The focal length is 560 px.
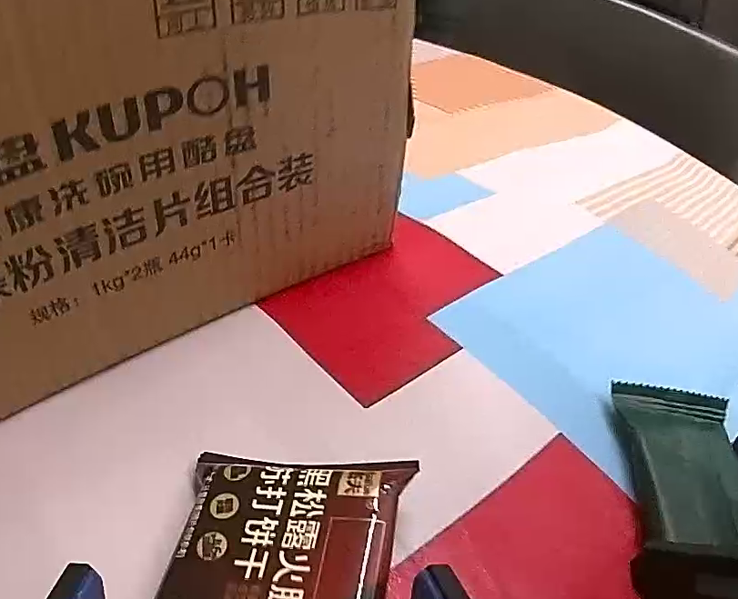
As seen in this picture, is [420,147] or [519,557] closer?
[519,557]

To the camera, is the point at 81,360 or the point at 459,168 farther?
the point at 459,168

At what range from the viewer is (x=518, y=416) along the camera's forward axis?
181mm

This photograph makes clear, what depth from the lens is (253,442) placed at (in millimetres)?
164

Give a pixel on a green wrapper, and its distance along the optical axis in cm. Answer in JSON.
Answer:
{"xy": [688, 476], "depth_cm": 15.5}

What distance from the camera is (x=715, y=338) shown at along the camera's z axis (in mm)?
230

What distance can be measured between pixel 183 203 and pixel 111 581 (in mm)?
113

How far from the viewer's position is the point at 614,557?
143mm

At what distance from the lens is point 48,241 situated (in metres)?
0.139

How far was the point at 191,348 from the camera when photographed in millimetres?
192

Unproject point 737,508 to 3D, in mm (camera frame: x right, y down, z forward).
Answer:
(125, 57, 146)

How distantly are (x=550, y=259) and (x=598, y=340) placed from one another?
0.054m

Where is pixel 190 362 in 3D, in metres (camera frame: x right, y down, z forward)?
(-0.062, 0.021, 0.187)

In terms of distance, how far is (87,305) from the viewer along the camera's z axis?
0.159 meters

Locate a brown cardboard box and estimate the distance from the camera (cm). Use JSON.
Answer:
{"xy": [46, 167], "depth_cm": 12.8}

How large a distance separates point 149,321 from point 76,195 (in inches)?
2.25

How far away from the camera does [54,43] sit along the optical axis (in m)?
0.111

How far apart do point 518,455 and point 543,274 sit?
0.342 feet

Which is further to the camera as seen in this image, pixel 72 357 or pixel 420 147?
pixel 420 147
